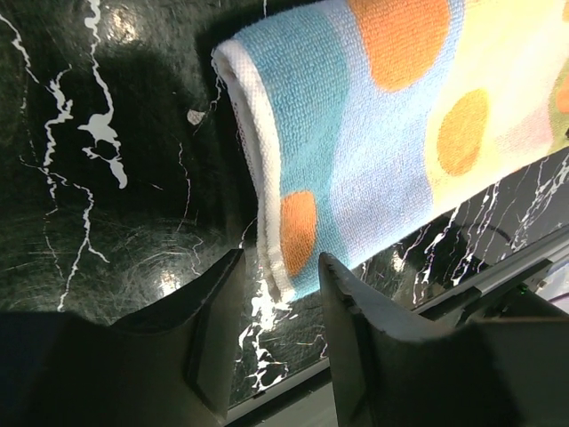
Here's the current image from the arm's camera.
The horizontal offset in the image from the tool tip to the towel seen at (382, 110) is 4.0 cm right.
